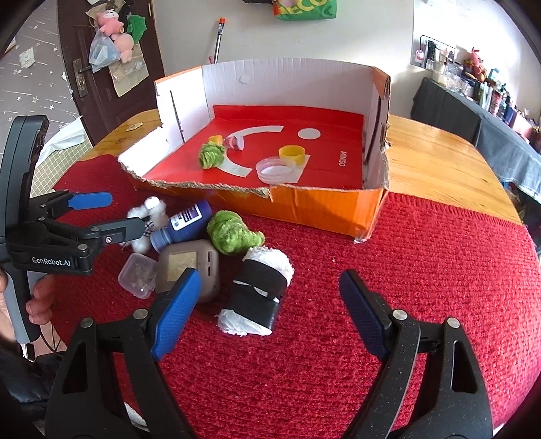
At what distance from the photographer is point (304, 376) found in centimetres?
9.6

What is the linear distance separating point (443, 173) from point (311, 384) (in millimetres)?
308

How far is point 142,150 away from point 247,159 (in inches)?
5.62

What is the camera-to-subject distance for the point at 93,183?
262 mm

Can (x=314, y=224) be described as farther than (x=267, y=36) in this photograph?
No

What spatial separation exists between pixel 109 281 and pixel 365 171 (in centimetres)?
28.7

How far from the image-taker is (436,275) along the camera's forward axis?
0.13m

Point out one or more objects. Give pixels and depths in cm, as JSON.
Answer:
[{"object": "box", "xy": [318, 206], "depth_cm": 13.3}, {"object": "roll", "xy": [259, 294], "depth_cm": 11.6}]

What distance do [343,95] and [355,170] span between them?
128mm

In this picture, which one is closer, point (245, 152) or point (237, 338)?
point (237, 338)

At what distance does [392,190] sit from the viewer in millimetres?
201

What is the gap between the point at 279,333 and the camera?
11.7cm

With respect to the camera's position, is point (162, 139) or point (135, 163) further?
point (162, 139)

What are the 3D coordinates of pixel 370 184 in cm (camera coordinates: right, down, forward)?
(9.3, -2.9, 17.5)

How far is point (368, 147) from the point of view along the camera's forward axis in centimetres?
21.9

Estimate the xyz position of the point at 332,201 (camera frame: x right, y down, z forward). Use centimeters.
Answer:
(4.0, -0.9, 12.6)

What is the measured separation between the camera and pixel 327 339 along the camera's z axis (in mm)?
111

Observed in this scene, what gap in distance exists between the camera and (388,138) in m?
0.28
